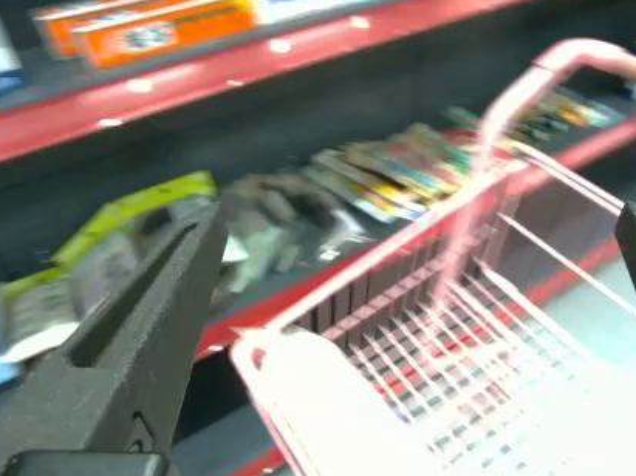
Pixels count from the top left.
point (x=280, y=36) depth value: 0.615 meters
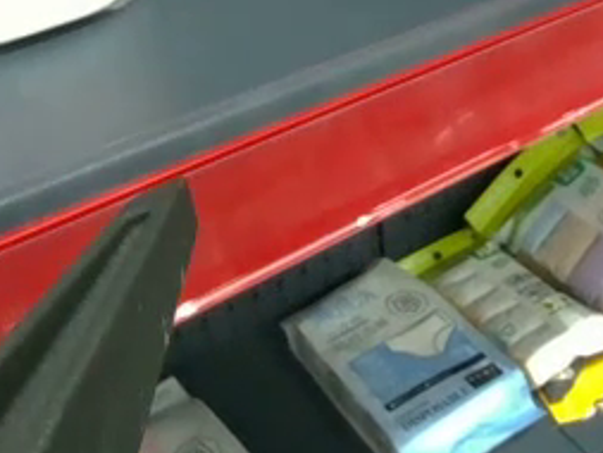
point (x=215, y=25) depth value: 0.274 meters
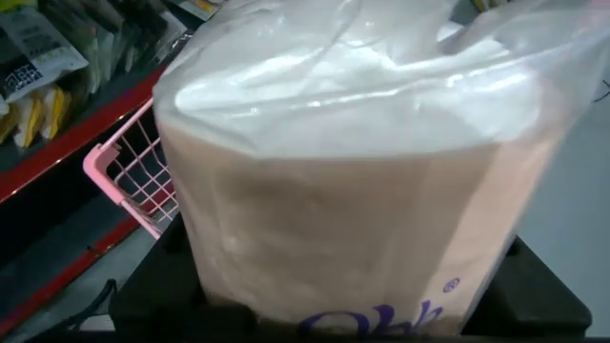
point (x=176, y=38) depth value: 0.703 meters
